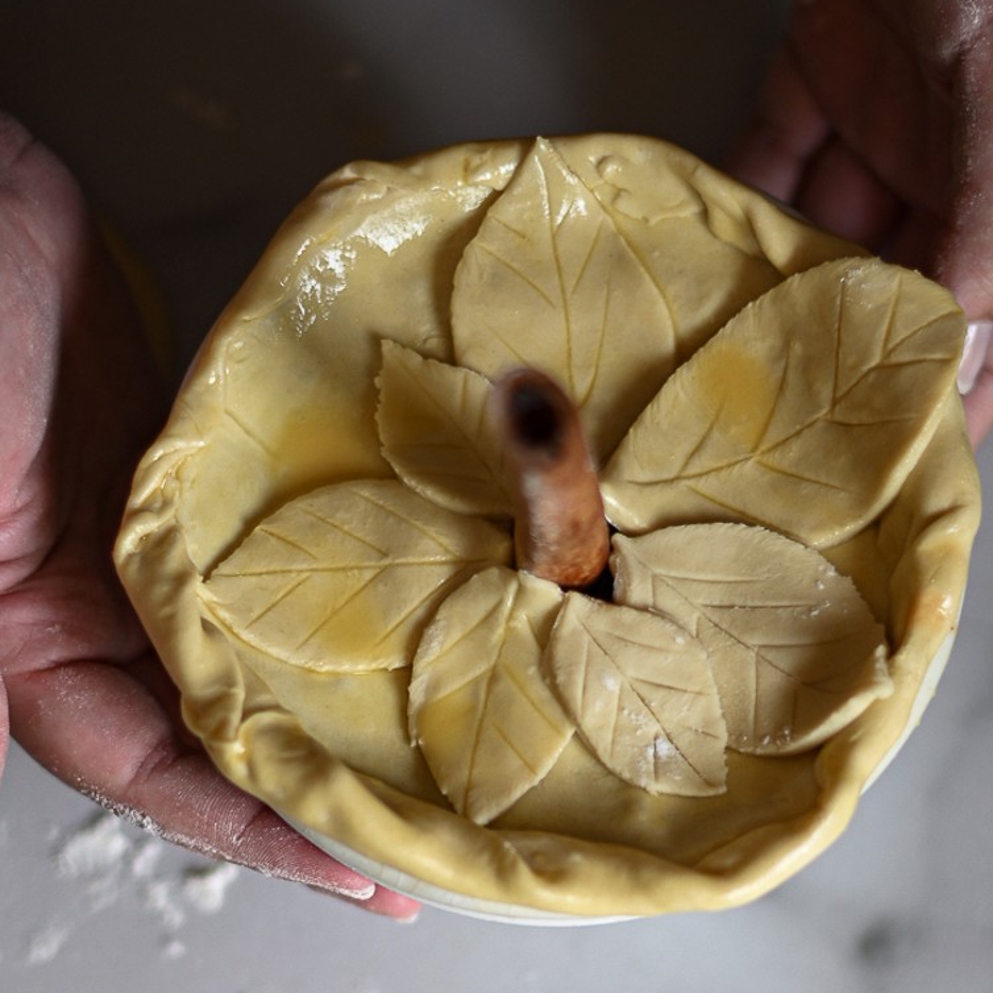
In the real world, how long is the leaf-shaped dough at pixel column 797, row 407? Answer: ~86 mm
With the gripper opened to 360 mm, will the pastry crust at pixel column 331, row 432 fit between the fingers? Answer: yep
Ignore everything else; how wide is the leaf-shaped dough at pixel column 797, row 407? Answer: ~52 mm
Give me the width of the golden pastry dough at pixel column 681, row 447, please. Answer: ~180 mm
